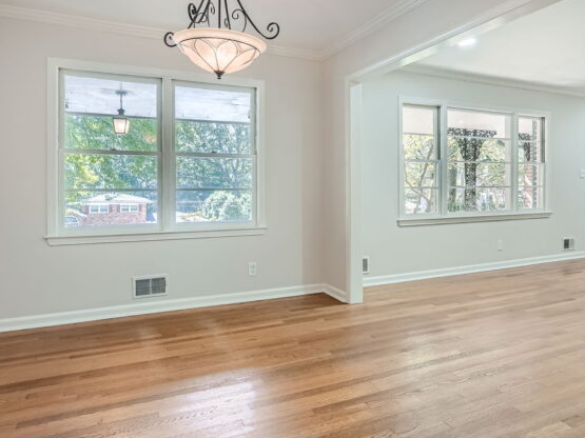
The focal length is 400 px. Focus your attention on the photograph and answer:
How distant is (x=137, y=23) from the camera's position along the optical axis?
11.8 ft

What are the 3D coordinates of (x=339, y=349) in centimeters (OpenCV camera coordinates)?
(36, 96, 306)

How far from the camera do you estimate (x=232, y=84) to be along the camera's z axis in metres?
4.10

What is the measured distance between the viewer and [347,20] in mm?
3483

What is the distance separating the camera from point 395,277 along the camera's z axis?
5.06m

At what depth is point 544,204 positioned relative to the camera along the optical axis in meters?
6.03

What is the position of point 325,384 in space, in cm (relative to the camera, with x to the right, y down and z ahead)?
(20, 100, 253)

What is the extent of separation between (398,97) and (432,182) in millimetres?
1221

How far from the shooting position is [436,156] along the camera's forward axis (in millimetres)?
5237

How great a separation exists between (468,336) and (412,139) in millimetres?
2701

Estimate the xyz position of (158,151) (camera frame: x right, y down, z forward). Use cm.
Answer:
(-129, -67, 388)

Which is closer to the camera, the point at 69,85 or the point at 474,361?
the point at 474,361

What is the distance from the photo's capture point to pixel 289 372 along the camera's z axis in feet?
8.87

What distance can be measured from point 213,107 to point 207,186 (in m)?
0.82

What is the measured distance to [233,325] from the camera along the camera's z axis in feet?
11.7

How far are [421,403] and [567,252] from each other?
5387 millimetres

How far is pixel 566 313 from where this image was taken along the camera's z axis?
12.4 feet

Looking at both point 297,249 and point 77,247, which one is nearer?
point 77,247

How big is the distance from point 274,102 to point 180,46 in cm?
213

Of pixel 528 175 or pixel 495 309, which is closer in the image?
pixel 495 309

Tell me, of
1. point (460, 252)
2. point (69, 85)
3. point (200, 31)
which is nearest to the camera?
point (200, 31)

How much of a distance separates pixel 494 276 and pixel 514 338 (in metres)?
2.25

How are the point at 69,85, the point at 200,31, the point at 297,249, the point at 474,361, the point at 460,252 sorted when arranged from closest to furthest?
the point at 200,31, the point at 474,361, the point at 69,85, the point at 297,249, the point at 460,252
